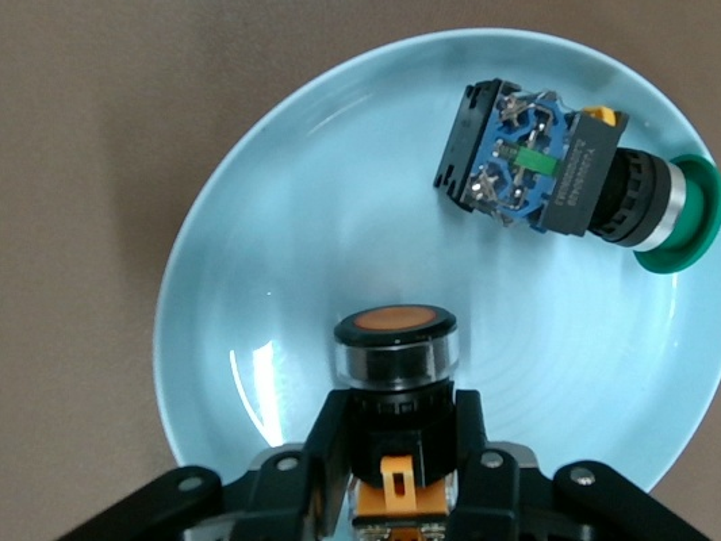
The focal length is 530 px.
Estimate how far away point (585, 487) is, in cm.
10.5
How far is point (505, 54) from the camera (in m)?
0.149
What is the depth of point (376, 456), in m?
0.134
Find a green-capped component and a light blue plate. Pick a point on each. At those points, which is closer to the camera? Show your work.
Green-capped component: at (536, 161), depth ≈ 13.9 cm
Light blue plate: at (593, 359), depth ≈ 19.3 cm
Depths: 13.9 < 19.3
Closer to the camera: green-capped component
